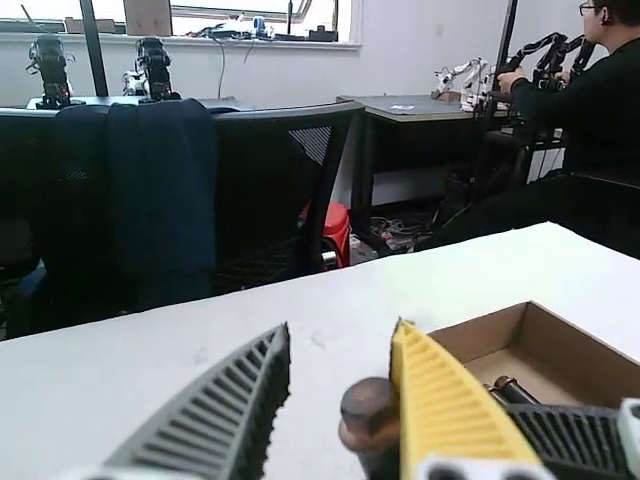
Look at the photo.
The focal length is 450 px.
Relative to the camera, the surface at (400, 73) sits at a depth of 262 cm.
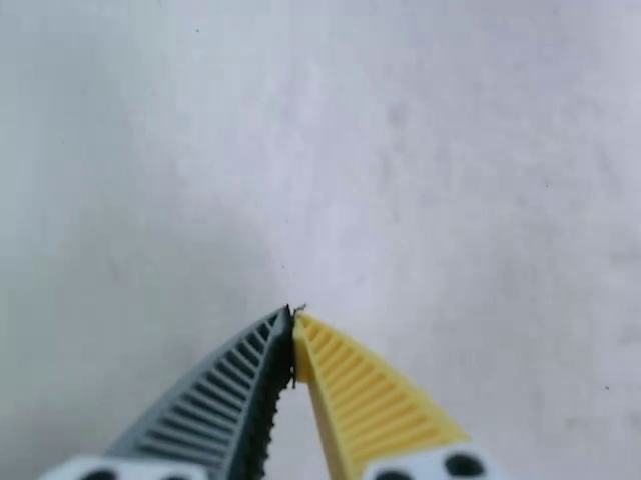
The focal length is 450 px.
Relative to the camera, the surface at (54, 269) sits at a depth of 17 cm.
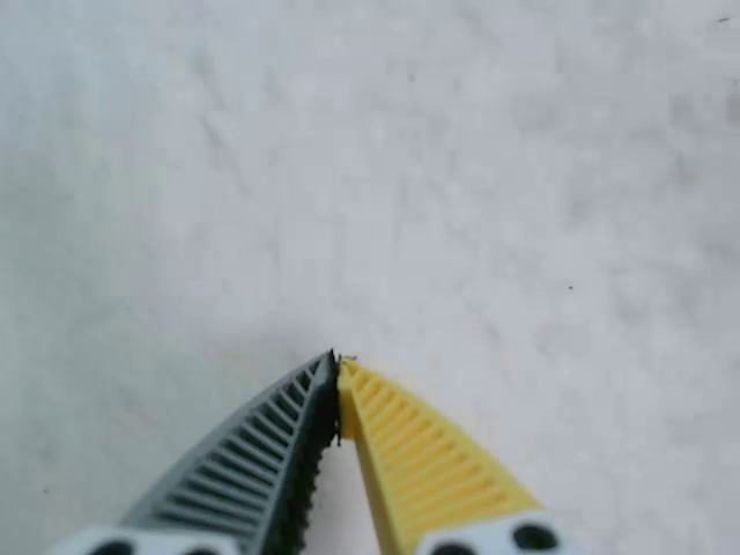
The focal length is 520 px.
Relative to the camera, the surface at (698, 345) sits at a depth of 14 cm.
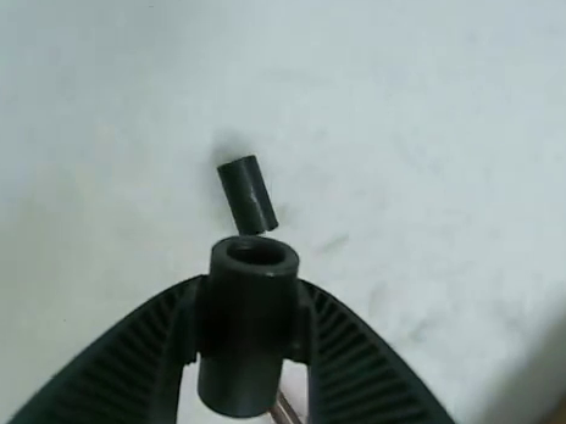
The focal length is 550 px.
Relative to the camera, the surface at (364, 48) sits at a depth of 24 cm.
